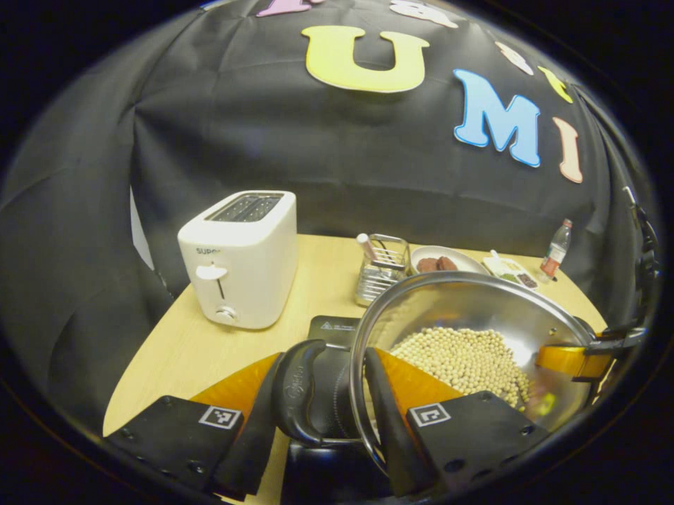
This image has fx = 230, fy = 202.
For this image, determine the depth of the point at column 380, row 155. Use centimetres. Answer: 49 centimetres
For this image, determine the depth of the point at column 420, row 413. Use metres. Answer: 0.06 metres
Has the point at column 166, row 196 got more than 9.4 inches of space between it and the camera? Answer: yes
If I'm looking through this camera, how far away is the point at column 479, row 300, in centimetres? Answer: 22 centimetres
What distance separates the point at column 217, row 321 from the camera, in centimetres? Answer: 28 centimetres
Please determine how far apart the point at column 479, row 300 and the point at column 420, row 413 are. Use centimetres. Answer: 21 centimetres
